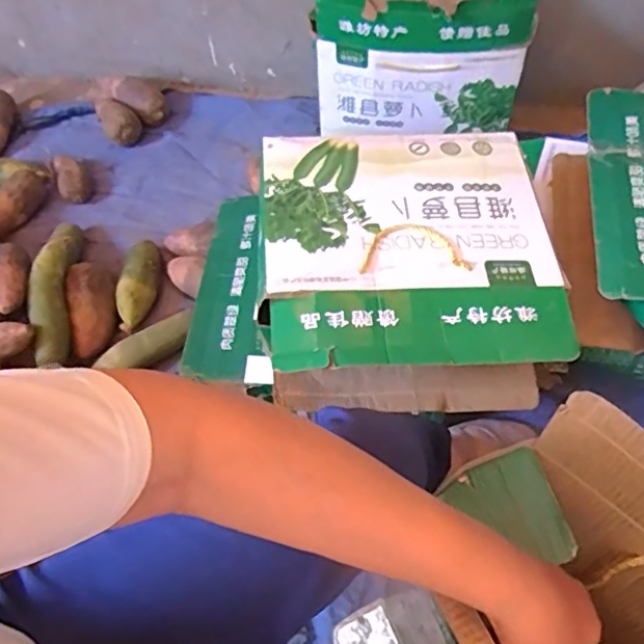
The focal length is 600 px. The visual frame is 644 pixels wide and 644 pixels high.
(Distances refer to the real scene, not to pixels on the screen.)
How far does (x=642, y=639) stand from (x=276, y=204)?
58.5 centimetres

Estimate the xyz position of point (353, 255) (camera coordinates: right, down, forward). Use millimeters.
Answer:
(37, -79, 707)

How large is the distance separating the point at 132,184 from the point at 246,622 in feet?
3.22

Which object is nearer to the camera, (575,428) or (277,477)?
(277,477)

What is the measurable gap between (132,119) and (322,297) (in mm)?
810

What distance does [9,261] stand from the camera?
942 mm

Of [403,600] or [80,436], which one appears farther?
[403,600]

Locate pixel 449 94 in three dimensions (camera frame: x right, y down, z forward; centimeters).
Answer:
(21.8, -39.1, 103.3)

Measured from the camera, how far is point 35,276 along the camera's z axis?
0.95 m

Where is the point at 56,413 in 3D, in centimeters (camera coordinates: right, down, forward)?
(-10.8, 3.7, 24.6)

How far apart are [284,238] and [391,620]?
0.45 m

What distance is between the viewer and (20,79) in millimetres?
1433

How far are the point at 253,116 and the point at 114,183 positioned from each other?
329 millimetres

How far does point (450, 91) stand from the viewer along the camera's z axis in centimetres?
102.9

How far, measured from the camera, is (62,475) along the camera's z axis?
0.24m

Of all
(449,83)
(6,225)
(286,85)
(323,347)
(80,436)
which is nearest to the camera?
(80,436)

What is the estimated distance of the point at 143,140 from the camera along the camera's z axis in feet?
4.23

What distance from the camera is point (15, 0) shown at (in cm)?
130.4

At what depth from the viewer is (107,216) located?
114.4cm

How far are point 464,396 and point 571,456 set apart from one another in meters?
0.31

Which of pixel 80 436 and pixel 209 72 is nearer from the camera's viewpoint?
pixel 80 436

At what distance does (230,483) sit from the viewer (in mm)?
302

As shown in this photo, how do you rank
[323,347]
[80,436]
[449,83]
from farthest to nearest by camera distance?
1. [449,83]
2. [323,347]
3. [80,436]
